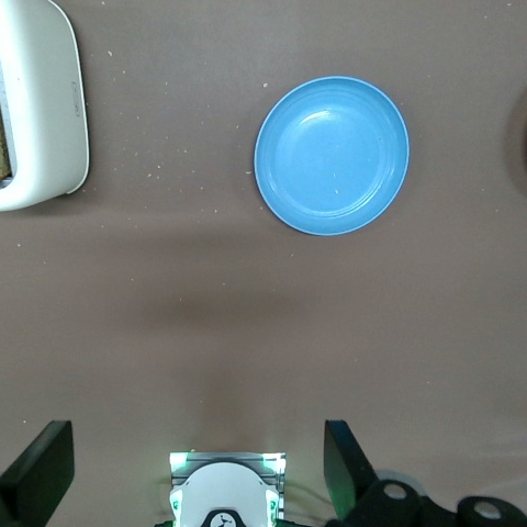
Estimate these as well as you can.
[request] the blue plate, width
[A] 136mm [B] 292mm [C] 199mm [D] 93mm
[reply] [C] 199mm
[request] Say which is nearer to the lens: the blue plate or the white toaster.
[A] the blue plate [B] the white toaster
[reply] [B] the white toaster
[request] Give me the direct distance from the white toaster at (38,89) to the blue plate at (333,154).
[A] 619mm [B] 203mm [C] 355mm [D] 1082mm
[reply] [C] 355mm
